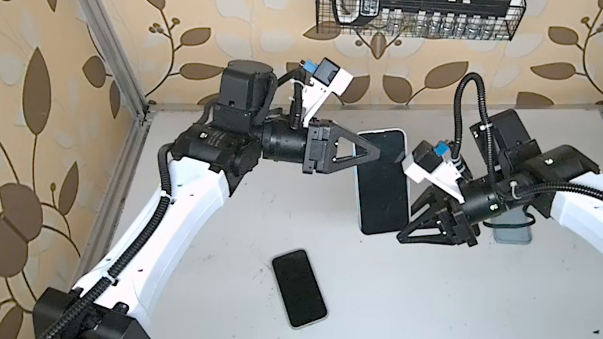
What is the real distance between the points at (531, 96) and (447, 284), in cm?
56.2
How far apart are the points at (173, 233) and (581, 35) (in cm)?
98.8
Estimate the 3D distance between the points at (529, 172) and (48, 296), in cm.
50.8
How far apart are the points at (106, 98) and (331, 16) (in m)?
0.60
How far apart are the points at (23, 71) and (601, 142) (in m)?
1.20
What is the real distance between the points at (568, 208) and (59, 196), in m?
0.89
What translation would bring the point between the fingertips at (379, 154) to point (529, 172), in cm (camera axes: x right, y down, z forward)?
16.8, 2.2, -8.7
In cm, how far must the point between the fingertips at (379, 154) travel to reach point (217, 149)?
21.8
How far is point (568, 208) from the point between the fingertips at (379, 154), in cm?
24.1
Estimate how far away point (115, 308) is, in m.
0.43
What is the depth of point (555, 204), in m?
0.57
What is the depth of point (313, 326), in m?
0.89
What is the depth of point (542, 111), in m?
1.24
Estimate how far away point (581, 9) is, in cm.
104.4
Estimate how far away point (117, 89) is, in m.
1.19
